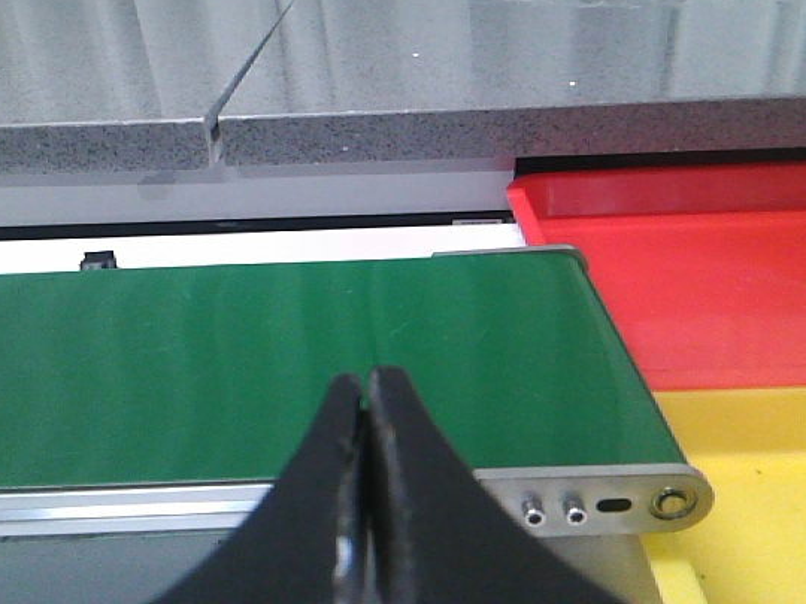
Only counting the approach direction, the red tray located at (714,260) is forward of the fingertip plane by 0.36 m.
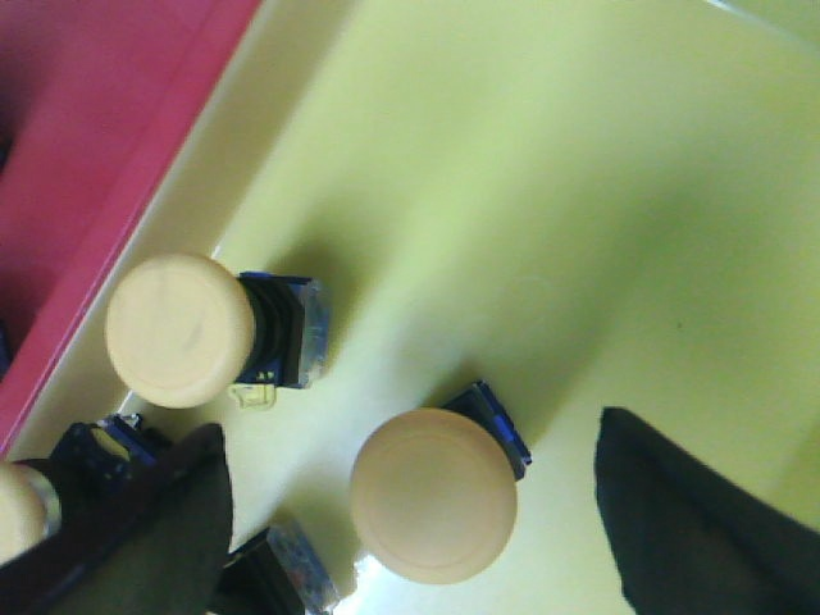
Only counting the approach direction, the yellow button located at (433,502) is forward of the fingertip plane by 0.02 m.
